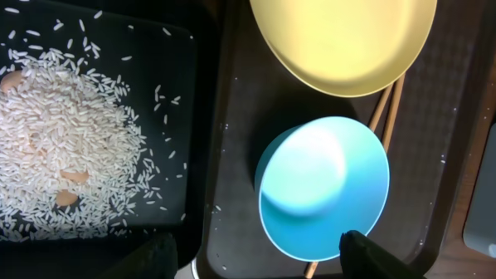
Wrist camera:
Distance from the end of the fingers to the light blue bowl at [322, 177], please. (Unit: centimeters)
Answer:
17.9 centimeters.
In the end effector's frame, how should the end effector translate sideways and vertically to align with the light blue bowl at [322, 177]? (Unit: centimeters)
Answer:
6.4 centimeters to the right, 6.7 centimeters down.
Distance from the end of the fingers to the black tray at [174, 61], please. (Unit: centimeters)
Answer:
16.1 centimeters.
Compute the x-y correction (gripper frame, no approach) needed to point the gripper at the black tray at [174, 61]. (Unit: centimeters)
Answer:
6.2 centimeters to the left, 4.3 centimeters up.
